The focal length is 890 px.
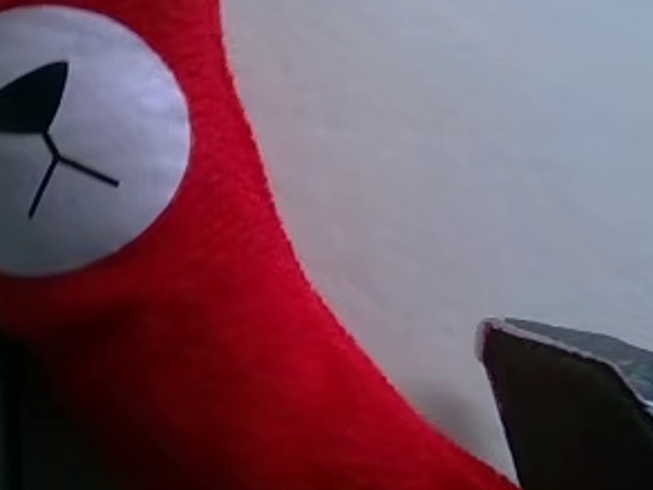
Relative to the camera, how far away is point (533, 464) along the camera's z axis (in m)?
0.091

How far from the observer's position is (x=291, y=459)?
0.259ft

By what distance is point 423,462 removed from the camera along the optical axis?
8.2 centimetres

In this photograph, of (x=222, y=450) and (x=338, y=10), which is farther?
(x=338, y=10)

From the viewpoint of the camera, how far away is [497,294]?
119 millimetres

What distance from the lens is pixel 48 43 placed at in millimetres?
79

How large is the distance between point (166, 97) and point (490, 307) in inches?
2.17

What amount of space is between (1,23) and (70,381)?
0.114 ft

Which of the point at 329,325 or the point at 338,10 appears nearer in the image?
the point at 329,325

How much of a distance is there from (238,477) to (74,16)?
0.148ft

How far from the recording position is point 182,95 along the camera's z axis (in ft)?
0.275

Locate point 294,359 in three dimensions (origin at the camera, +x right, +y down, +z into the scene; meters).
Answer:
(-0.003, 0.011, 0.082)

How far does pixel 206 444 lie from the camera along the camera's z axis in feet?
0.259

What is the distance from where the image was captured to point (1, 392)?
0.081 metres

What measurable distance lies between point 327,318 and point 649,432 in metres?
0.029

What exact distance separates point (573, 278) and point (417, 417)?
0.149 feet

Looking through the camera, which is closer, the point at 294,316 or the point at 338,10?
the point at 294,316

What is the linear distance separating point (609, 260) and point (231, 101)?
0.204ft

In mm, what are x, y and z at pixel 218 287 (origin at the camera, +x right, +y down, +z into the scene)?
(-10, 4, 82)

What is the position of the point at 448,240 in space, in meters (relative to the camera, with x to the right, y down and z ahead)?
(0.016, -0.001, 0.121)

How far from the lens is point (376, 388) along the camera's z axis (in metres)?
0.085
